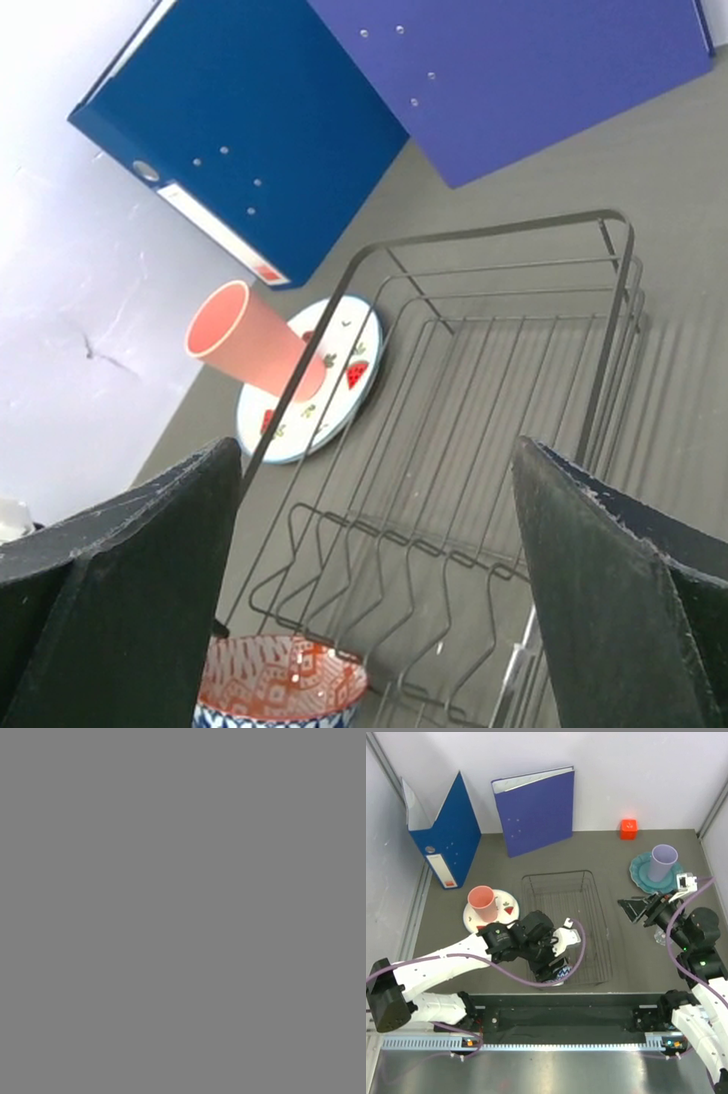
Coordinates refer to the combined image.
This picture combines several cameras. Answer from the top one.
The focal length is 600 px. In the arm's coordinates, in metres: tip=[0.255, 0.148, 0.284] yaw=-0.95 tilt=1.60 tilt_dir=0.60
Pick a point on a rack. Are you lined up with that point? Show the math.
Rack: pixel (512, 395)
Going straight down, the gripper lands at: (675, 686)
Error right in the image ~ -0.056 m
Error up in the image ~ 0.224 m
Image right, in the arm's axes = (cos(yaw), sin(yaw)) = (cos(-0.95), sin(-0.95)) = (0.582, -0.813)
Image up, in the arm's axes = (-sin(yaw), cos(yaw)) = (0.813, 0.582)
Move = error right * image right + error up * image up = -0.056 * (0.582, -0.813) + 0.224 * (0.813, 0.582) = (0.150, 0.176) m
Target = tip + move = (0.255, 0.148) + (0.150, 0.176) = (0.405, 0.324) m
Distance to move = sqrt(0.150**2 + 0.176**2) = 0.231 m
Lined up (within 0.02 m)? 0.231 >= 0.02, so no
